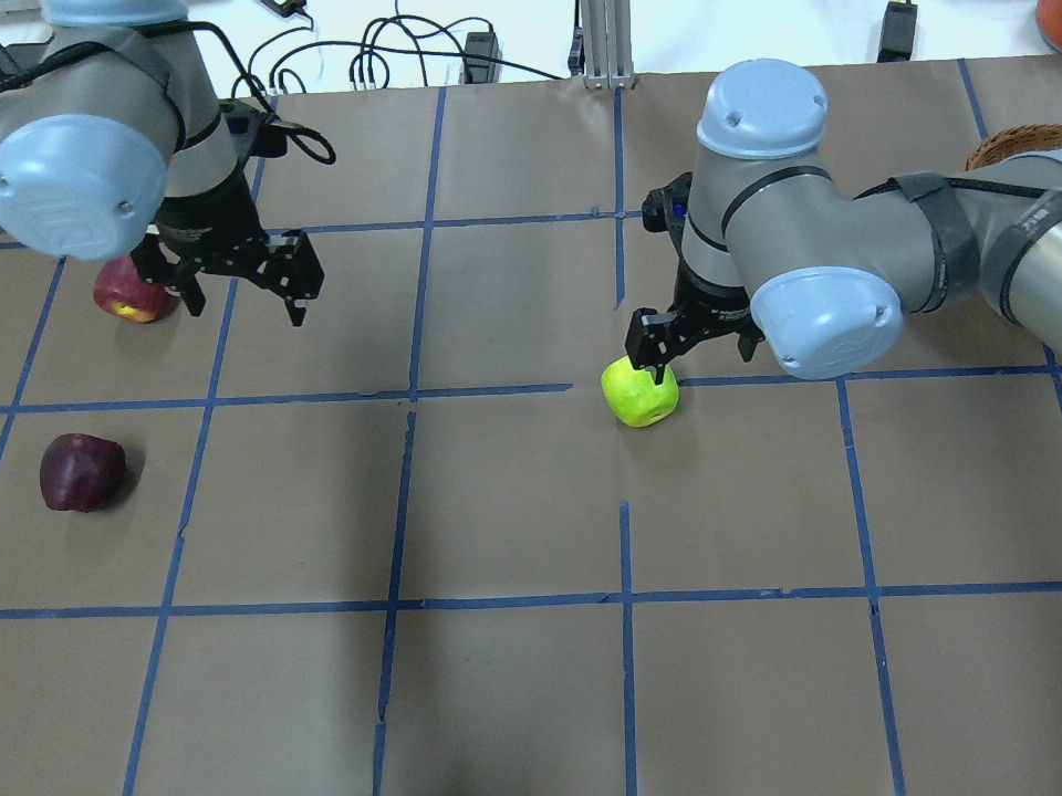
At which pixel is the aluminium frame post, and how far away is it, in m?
(607, 64), 1.035 m
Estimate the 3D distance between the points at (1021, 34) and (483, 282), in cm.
90.8
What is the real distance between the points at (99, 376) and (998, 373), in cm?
104.9
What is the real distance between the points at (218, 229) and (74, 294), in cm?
54.4
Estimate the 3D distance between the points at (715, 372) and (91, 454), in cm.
67.6
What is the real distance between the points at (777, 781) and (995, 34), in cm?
110.6
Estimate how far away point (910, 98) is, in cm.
103.6
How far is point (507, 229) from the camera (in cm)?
98.3
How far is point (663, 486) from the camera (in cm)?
83.2
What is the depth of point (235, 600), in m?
0.803
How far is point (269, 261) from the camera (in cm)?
64.9
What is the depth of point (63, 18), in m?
0.440
